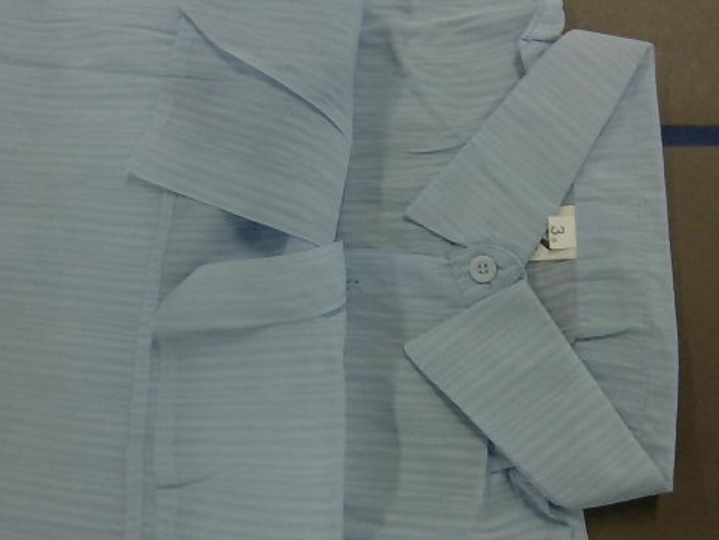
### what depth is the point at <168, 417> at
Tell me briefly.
Relative to the camera, the point at <168, 417> sits at a depth of 12.9 in.

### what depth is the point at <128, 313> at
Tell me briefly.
Relative to the camera, the point at <128, 313> sits at a depth of 13.4 in.

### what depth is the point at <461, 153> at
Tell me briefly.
Relative to the camera, the point at <461, 153> sits at a depth of 12.8 in.

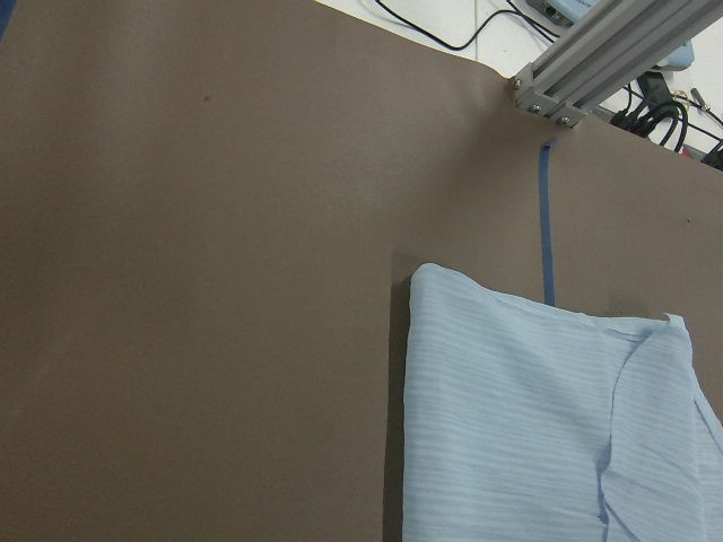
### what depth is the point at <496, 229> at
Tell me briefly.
Relative to the camera, the point at <496, 229> sits at a depth of 16.1 in.

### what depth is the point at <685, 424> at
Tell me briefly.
Relative to the camera, the point at <685, 424> sits at a depth of 16.1 in.

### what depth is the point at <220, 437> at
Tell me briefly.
Relative to the camera, the point at <220, 437> sits at a depth of 11.1 in.

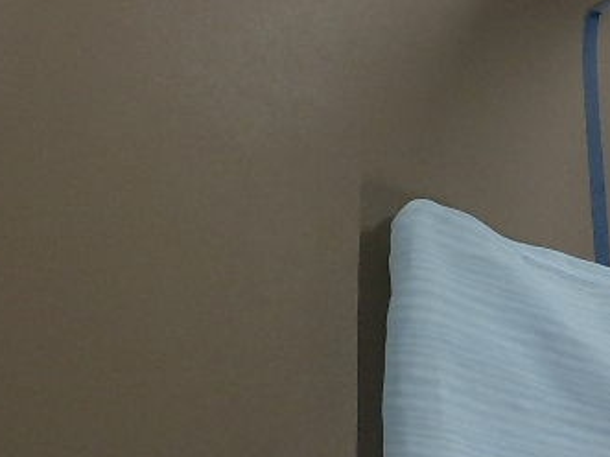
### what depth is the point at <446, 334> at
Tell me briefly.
Relative to the camera, the point at <446, 334> sits at a depth of 14.2 in.

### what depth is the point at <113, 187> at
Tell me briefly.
Relative to the camera, the point at <113, 187> sits at a depth of 12.9 in.

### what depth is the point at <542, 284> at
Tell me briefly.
Relative to the camera, the point at <542, 284> sits at a depth of 15.6 in.

